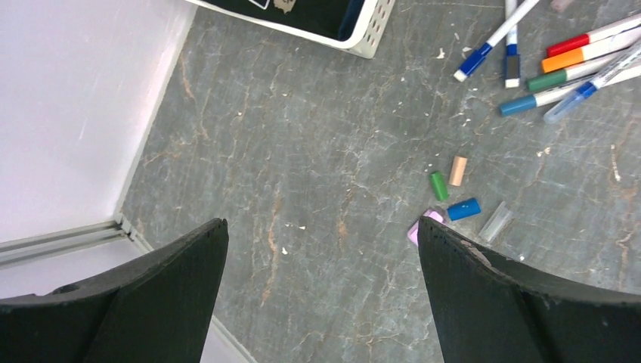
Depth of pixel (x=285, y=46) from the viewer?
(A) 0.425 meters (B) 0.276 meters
(A)
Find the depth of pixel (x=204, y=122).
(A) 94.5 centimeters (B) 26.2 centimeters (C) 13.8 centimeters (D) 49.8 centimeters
(D)
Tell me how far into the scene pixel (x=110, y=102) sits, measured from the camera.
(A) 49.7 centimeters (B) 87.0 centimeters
(A)
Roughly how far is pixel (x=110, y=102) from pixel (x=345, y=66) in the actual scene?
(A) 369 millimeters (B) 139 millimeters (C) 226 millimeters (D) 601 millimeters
(A)
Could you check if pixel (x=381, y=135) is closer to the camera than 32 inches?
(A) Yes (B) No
(A)
